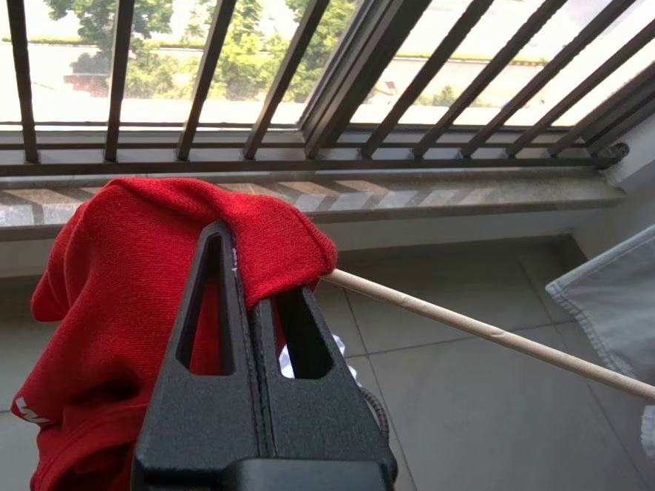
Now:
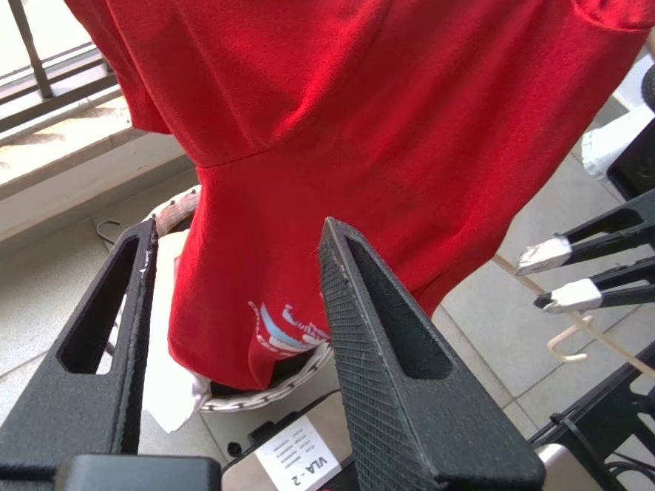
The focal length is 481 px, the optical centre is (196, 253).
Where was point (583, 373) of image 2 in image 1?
out of view
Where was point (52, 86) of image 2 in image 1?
[117, 151]
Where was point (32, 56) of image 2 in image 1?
[111, 118]
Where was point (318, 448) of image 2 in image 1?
out of view
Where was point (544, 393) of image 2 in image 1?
out of view
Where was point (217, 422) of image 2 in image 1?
out of view
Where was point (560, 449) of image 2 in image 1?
out of view
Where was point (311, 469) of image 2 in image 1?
out of view
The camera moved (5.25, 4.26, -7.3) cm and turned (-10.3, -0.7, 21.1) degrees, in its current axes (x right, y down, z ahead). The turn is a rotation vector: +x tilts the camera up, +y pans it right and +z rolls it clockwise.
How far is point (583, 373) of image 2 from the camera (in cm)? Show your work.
Match in image 1: out of view, so can't triangulate
Depth ≈ 107.4 cm
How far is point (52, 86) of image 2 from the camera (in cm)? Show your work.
Match in image 1: (117, 151)
Lens distortion: small
Corrected for the turn = (117, 151) rotated by (10.3, 0.7, -21.1) degrees = (70, 95)
Disparity in x = 70 - 52 = 18 px
Pixels from centre = 70 - 196 = -126 px
Depth = (focal length * move right - pixels from centre * move ahead) / disparity = (481 * 5.25 - (-126) * (-7.3)) / 18 = (2525.25 - 919.8) / 18 = 1605.45 / 18 = 89.2 cm
